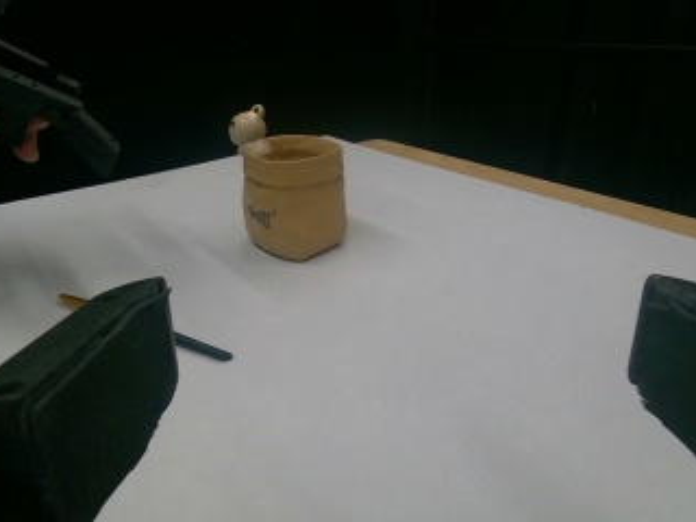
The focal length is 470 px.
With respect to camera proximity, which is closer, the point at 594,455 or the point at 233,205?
the point at 594,455

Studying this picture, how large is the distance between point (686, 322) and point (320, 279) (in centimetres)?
26.8

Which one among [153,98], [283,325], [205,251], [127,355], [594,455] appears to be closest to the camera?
[127,355]

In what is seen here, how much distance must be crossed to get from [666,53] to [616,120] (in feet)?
0.897

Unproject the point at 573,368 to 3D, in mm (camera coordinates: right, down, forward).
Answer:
(116, 55, 238)

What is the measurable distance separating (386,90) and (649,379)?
143.5 centimetres

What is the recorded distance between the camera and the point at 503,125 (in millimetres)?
1458

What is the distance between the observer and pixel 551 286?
0.310 m

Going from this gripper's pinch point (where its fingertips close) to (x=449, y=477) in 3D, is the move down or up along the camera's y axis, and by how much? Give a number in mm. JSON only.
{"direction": "down", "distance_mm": 78}

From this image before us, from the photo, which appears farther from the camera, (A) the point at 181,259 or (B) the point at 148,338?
(A) the point at 181,259

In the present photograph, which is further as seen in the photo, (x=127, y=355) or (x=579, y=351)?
(x=579, y=351)

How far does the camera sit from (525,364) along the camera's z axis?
24.3 centimetres

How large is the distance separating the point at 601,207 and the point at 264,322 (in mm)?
363

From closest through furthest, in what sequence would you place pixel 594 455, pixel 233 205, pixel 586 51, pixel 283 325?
pixel 594 455 → pixel 283 325 → pixel 233 205 → pixel 586 51

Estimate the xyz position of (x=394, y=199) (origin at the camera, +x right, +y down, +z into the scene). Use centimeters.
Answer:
(4.6, -6.1, 46.7)

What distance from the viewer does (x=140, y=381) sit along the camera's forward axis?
7.5cm

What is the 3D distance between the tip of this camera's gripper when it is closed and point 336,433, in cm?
11.9

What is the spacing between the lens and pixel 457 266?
13.34 inches

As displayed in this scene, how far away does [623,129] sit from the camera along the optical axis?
1.292 metres

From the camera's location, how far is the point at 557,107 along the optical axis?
1355mm

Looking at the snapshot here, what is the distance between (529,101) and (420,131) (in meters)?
0.361

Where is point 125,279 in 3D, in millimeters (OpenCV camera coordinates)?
(-159, 13, 339)

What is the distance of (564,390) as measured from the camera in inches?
8.87

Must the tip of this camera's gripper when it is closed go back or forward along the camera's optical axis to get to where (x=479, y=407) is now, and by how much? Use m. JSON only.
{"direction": "forward", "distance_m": 0.106}

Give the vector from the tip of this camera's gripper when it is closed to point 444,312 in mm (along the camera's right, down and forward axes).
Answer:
(48, 23, 177)

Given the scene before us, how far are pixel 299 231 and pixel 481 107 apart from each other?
4.264 feet

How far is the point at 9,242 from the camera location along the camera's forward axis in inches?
15.89
